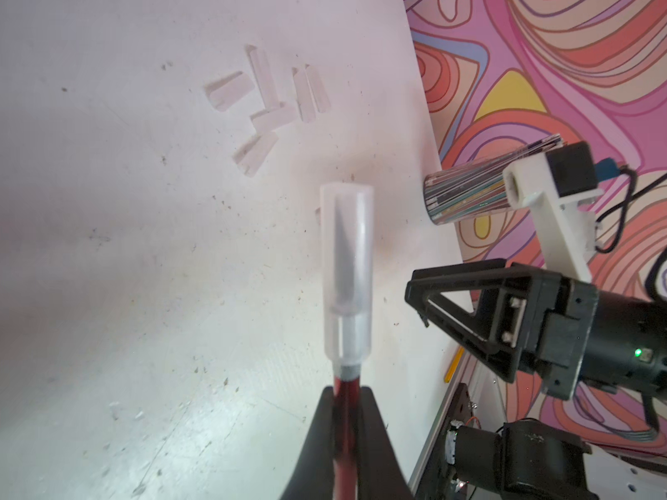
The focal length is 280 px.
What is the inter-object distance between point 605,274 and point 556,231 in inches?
17.35

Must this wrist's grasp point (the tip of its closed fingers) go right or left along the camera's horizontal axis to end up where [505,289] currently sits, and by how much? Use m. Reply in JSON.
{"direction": "right", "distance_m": 0.105}

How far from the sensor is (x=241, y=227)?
197mm

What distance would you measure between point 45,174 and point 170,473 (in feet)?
0.48

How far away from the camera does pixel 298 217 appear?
0.24m

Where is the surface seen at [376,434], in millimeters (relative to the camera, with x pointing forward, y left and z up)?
(72, -11, -44)

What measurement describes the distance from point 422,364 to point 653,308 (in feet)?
0.80

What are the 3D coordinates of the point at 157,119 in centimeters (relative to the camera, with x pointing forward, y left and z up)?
(16.5, 10.2, 7.1)

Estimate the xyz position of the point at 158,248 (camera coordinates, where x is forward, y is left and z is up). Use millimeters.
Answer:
(157, 96, 1)

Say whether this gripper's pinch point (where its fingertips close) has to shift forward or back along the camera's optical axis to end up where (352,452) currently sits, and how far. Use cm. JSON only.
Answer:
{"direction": "back", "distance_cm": 1.8}

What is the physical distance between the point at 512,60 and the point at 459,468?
607 mm

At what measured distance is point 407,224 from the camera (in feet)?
1.29

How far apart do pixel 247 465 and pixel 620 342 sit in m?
0.24

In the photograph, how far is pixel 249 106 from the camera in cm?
21.5

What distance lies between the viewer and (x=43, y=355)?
0.395 feet

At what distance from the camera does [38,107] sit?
5.05 inches

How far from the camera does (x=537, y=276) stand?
16.1 centimetres

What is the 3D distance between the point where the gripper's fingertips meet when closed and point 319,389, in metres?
0.15

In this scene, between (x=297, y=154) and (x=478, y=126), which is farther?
(x=478, y=126)

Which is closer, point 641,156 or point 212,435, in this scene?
point 212,435

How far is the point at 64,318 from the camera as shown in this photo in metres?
0.13

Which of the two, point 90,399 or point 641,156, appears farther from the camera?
point 641,156

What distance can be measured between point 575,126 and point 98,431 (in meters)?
0.65

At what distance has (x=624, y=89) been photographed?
0.40m

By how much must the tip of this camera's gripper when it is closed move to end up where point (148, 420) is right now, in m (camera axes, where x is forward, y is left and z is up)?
(0.048, 0.096, -0.030)

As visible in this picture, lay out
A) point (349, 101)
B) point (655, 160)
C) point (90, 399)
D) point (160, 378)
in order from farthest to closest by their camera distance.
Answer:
point (655, 160)
point (349, 101)
point (160, 378)
point (90, 399)

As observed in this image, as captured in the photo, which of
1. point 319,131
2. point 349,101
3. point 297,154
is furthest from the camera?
point 349,101
